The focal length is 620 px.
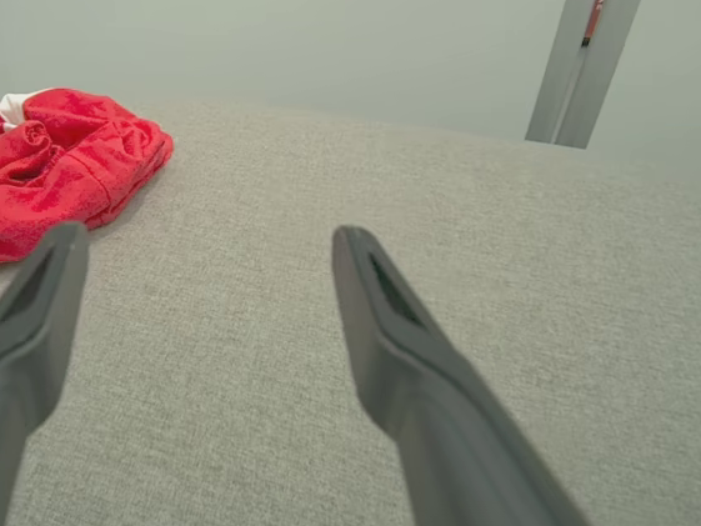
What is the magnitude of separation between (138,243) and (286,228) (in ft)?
0.305

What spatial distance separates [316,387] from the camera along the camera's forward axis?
28.8cm

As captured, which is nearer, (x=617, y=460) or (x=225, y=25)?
(x=617, y=460)

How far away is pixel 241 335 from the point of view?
303mm

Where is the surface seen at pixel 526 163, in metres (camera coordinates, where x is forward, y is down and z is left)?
(0.518, -0.079, -0.132)

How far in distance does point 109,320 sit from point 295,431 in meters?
0.108

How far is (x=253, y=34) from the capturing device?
847mm

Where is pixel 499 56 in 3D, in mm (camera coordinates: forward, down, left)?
(846, -269, -189)

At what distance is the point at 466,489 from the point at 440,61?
84.1 cm

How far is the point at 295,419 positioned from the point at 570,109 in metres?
0.727

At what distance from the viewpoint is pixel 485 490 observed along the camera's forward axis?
72mm

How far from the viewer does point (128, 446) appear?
0.249m

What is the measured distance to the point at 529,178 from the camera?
1.608 ft

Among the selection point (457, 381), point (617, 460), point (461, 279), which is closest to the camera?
point (457, 381)

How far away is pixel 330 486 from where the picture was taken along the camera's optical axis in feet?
0.836

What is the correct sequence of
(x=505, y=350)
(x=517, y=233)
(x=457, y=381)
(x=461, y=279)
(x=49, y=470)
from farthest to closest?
(x=517, y=233) → (x=461, y=279) → (x=505, y=350) → (x=49, y=470) → (x=457, y=381)

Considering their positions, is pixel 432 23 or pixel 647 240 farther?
pixel 432 23

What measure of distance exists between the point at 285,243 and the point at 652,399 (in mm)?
190

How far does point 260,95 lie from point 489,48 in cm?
31.1

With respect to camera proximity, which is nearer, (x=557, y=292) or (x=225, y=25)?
(x=557, y=292)

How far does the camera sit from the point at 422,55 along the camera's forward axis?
0.850 metres

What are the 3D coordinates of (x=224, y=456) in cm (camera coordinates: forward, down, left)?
(25.4, 8.0, 5.2)

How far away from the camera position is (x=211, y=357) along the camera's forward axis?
0.290 metres
